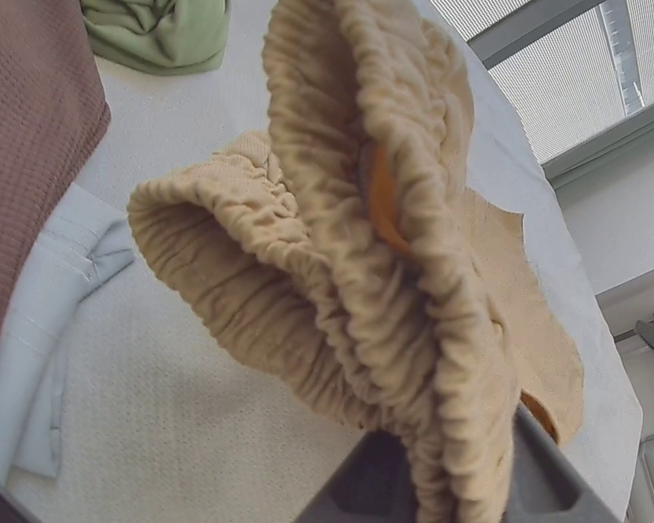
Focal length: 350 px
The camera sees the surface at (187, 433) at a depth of 5 inches.
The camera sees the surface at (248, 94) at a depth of 8 inches.
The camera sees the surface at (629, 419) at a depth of 24 inches.
